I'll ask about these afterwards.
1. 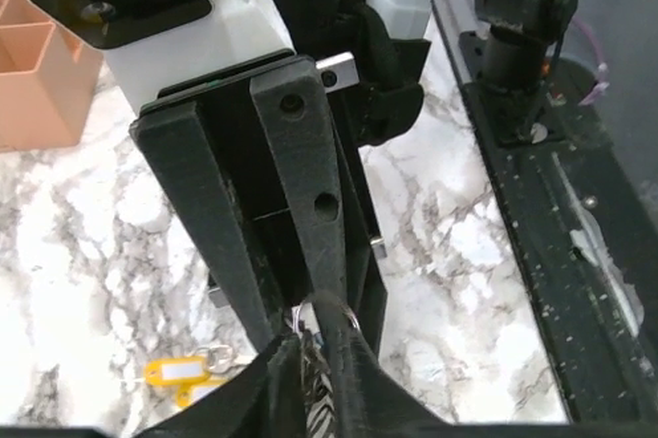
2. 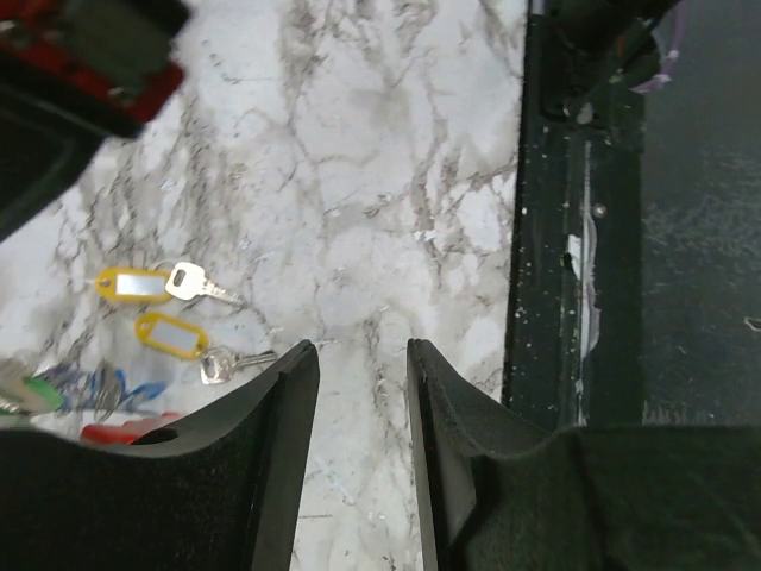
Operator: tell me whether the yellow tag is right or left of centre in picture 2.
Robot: Left
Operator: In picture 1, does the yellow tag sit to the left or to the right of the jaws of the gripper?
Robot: Left
